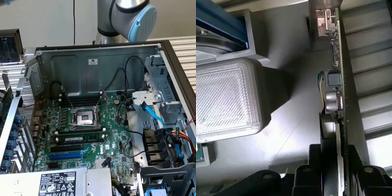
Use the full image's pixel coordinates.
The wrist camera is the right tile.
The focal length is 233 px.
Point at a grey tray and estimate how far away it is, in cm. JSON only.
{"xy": [286, 116], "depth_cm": 22.0}
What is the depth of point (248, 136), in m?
0.219
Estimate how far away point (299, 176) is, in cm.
9.7
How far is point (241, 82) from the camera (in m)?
0.080
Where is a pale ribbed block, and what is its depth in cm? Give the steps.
Position in the image: (222, 98)
Endpoints: (219, 61), (231, 137)
Span in the image = √((231 - 219)² + (137 - 61)²) = 77 px
Real span ≈ 2.7 cm
Depth = focal length × real span / span in the image = 233 × 2.7 / 77 = 8.2 cm
